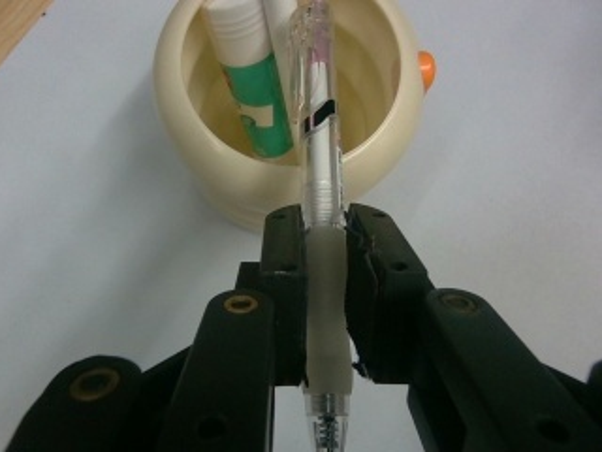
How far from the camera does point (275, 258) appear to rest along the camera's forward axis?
83mm

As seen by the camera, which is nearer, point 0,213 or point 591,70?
point 0,213

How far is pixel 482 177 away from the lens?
0.820 ft

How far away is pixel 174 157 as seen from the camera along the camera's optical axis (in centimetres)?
23.2

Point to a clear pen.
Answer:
(315, 142)

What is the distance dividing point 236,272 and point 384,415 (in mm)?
114

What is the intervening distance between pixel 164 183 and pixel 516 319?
0.714ft

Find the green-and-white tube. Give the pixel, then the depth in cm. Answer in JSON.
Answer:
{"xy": [251, 93], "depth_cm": 17.4}

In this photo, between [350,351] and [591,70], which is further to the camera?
[591,70]

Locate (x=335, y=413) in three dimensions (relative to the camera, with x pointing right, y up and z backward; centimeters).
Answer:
(0.7, -4.0, -8.8)

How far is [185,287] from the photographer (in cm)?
22.3

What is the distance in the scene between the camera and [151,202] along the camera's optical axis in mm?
228

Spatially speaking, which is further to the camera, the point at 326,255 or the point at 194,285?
the point at 194,285

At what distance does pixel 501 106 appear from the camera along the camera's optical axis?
0.26 metres

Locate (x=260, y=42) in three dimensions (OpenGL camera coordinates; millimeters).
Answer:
(-16, 70, -155)

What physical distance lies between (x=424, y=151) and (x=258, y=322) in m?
0.21

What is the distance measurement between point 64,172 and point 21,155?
1.05 inches

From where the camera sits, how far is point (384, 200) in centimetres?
24.1

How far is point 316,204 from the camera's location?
95 mm
